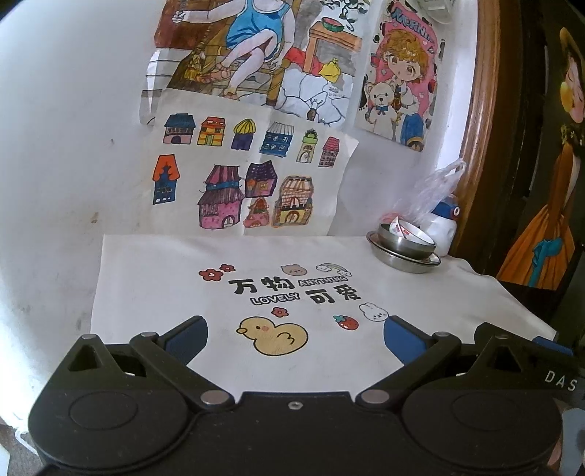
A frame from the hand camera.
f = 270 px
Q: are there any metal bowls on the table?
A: yes, there are metal bowls toward the back right.
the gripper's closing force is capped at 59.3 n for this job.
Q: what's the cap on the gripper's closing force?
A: 59.3 n
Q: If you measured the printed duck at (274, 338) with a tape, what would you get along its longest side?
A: 7.3 centimeters.
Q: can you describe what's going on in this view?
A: a black gripper with blue pads on its two fingers is facing a white covered table with cute cartoon prints and lettering on it. some metal bowls sit toward the back right, with a clear plastic bag near them. the wall behind has colourful illustrated posters, including one with lots of little houses.
